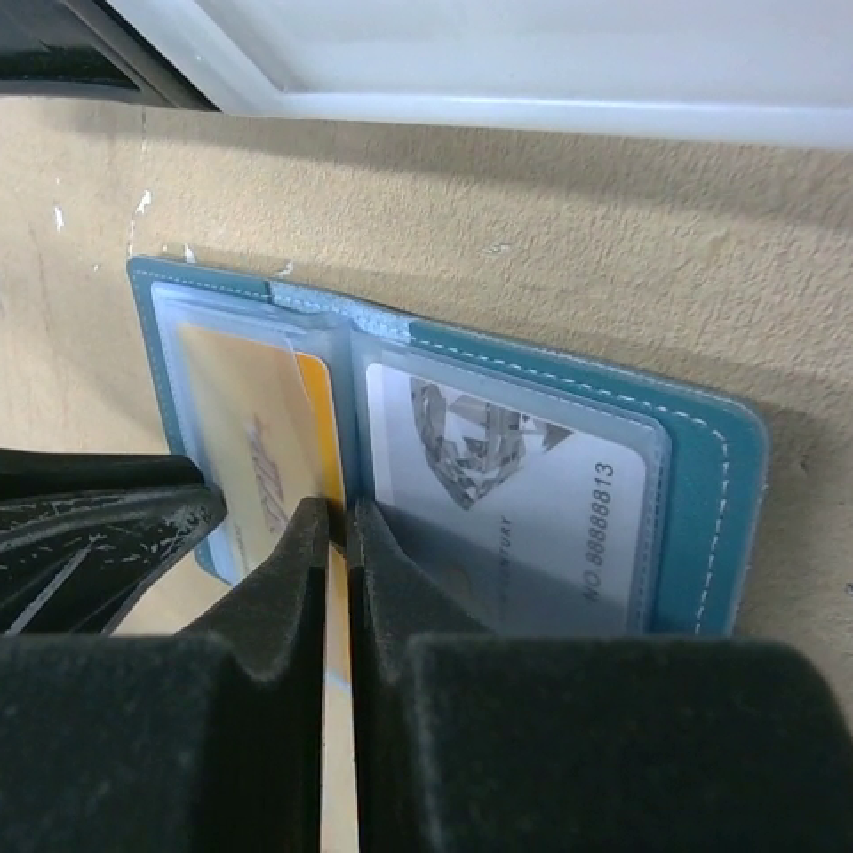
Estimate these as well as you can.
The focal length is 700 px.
**Looking at a transparency of this image from its reverse side, is the gold card @ (271, 446) to the left or right?**
Right.

**A curtain drawn sideways across the camera's view hides the gold card @ (271, 446) sooner than the grey-white card @ (510, 470). Was it drawn from the right or left?**
Left.

